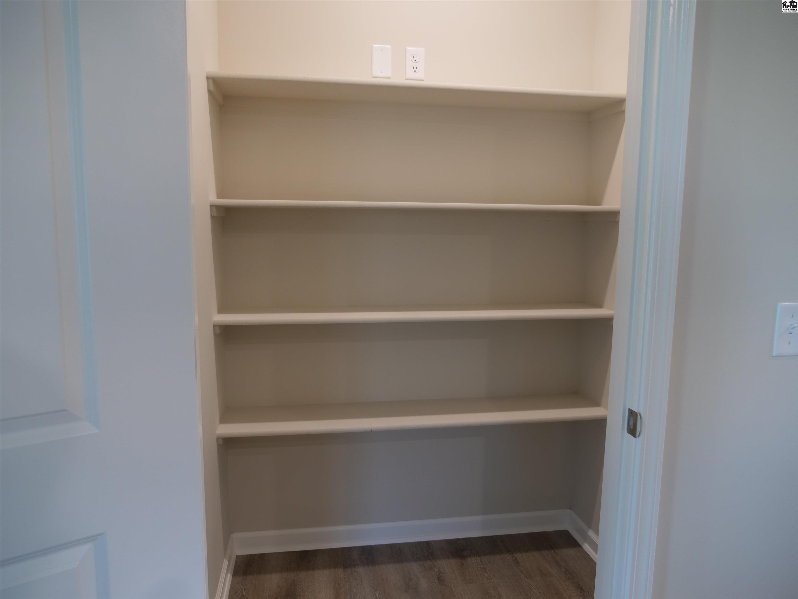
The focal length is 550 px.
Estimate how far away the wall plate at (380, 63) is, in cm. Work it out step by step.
Edges: (381, 45), (381, 78)
True span ≈ 12.8 cm
Span in pixels = 78 − 45 = 33 px
Distance from the camera = focal length × true span ÷ span in pixels = 550 × 12.8 ÷ 33 = 213.3 cm
